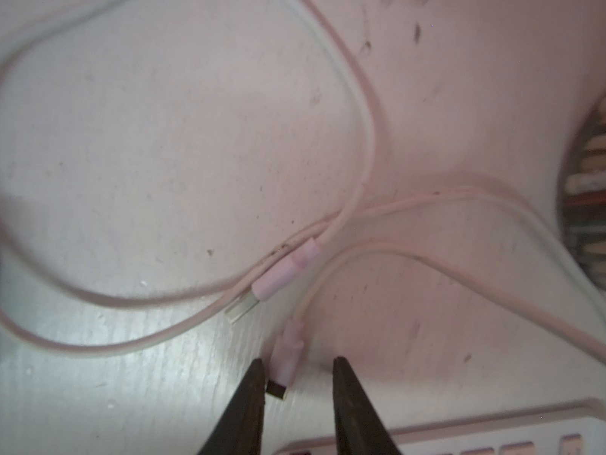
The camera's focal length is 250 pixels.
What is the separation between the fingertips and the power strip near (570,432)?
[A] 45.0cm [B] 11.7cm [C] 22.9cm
[B]
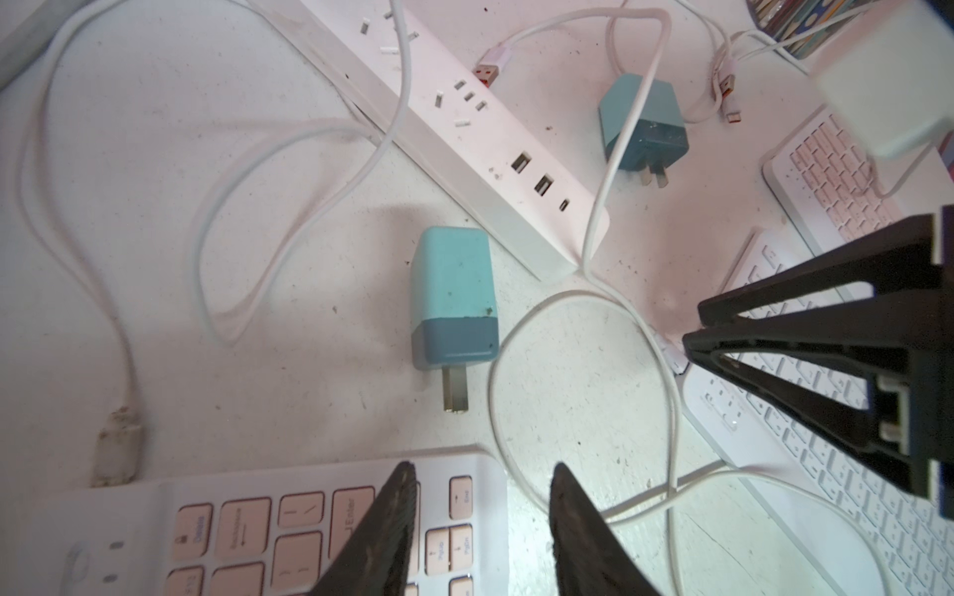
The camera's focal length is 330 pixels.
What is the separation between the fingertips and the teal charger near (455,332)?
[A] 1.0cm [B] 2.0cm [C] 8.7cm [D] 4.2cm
[D]
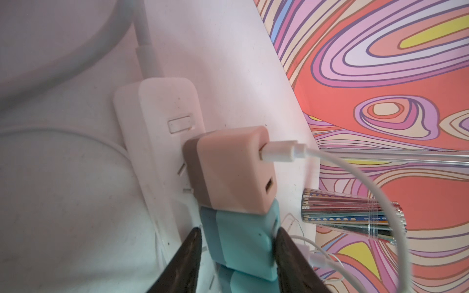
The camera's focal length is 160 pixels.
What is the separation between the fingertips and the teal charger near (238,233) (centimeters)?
0.2cm.
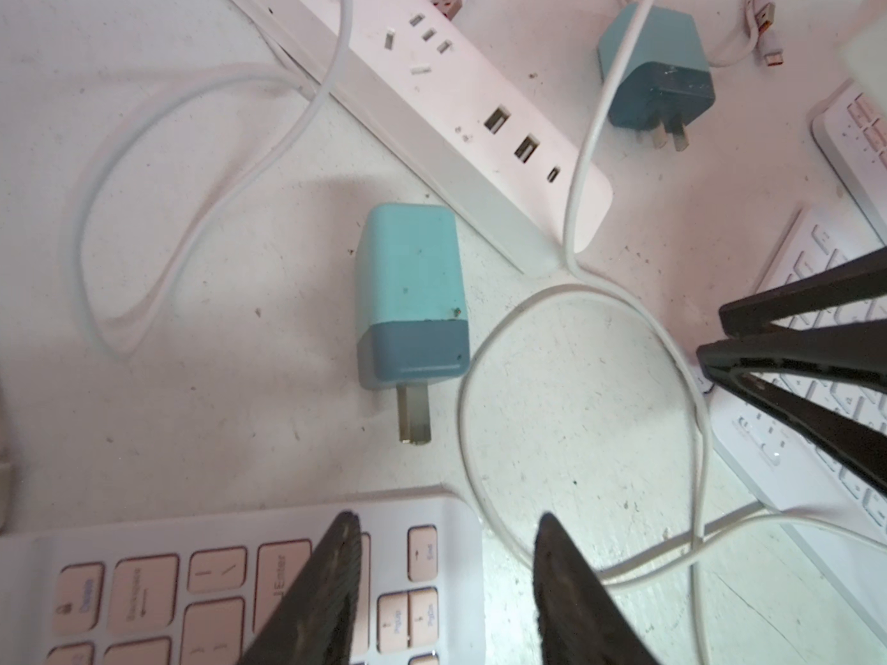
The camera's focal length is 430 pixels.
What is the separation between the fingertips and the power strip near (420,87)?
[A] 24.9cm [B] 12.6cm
[B]
